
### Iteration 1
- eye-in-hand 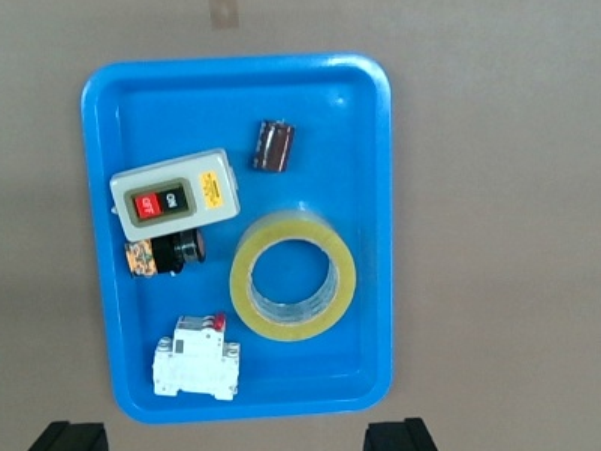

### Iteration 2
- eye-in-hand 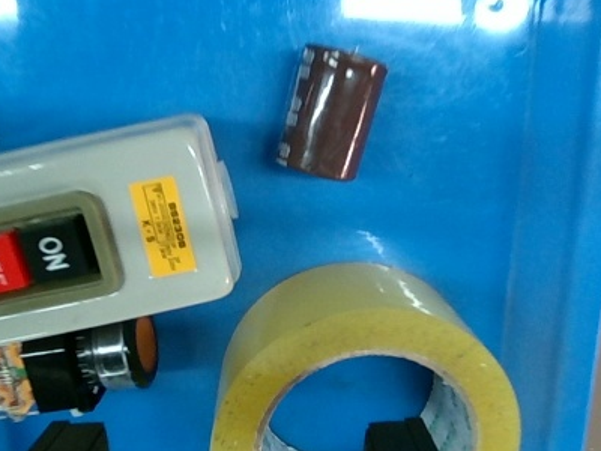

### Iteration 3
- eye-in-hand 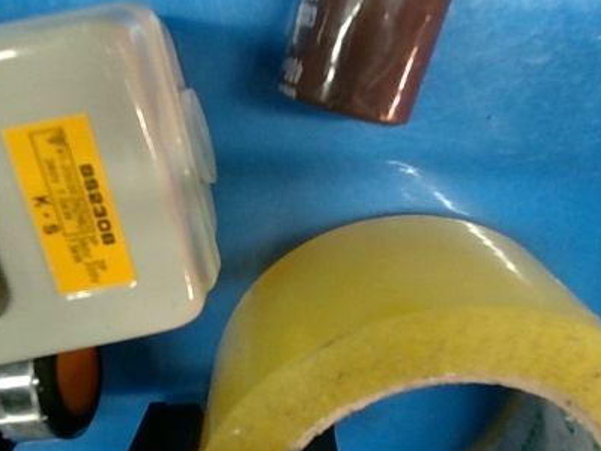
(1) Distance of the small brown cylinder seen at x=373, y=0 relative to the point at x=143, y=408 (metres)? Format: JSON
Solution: {"value_m": 0.129}
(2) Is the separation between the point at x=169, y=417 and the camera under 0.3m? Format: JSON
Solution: {"value": true}
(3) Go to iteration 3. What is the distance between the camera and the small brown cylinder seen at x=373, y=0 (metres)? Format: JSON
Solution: {"value_m": 0.113}
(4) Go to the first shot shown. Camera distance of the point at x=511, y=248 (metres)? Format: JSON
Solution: {"value_m": 0.573}
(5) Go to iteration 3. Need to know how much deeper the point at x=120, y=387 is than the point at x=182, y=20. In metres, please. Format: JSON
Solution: {"value_m": 0.034}
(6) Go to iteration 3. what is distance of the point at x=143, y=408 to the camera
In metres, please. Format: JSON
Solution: {"value_m": 0.171}
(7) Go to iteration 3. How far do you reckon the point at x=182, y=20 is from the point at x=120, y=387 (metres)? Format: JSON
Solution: {"value_m": 0.104}
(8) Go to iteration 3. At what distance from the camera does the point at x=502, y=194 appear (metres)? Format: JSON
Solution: {"value_m": 0.155}
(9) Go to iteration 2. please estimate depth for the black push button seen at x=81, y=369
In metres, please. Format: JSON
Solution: {"value_m": 0.208}
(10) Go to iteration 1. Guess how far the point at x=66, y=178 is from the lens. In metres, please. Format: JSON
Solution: {"value_m": 0.520}
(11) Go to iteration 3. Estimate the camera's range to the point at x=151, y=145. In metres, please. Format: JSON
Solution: {"value_m": 0.095}
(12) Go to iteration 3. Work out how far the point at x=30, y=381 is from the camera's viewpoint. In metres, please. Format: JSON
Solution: {"value_m": 0.128}
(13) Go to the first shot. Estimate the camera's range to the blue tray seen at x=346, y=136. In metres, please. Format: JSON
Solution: {"value_m": 0.536}
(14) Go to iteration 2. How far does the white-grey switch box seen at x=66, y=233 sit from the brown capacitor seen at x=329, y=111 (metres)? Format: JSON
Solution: {"value_m": 0.094}
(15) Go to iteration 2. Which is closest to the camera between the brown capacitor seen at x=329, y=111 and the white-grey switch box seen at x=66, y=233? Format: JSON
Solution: {"value": "white-grey switch box"}
